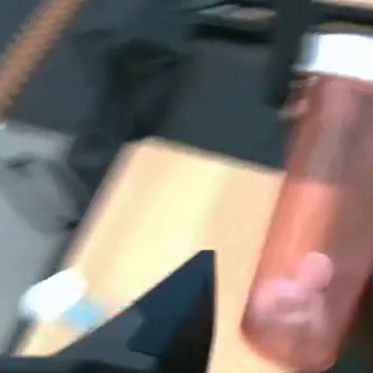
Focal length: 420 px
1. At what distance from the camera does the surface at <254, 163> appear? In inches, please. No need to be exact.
17 in
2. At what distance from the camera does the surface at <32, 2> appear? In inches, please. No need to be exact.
83 in
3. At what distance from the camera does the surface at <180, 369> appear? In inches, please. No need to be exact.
3 in
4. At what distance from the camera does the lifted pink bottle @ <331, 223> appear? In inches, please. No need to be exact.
3 in
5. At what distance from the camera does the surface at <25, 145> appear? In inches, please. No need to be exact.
65 in
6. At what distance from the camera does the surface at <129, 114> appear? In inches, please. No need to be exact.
19 in
